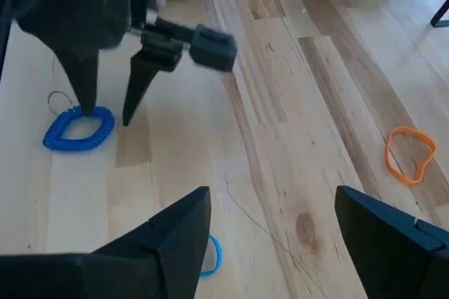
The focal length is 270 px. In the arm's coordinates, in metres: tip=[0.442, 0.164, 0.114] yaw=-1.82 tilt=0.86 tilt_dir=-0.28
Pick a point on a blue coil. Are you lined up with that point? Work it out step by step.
Blue coil: at (54, 142)
Where the gripper would land if lowered straight down: (261, 245)
Error right in the image ≈ -0.178 m
Error up in the image ≈ 0.078 m
Image right, in the arm's axes = (cos(yaw), sin(yaw)) = (cos(-1.82), sin(-1.82)) = (-0.247, -0.969)
Image up, in the arm's axes = (-sin(yaw), cos(yaw)) = (0.969, -0.247)
Move = error right × image right + error up × image up = -0.178 × (-0.247, -0.969) + 0.078 × (0.969, -0.247) = (0.120, 0.153) m
Target = tip + move = (0.442, 0.164) + (0.120, 0.153) = (0.562, 0.317) m
Distance to move = √(0.120² + 0.153²) = 0.194 m
Lined up (within 0.02 m)? 0.194 ≥ 0.02, so no
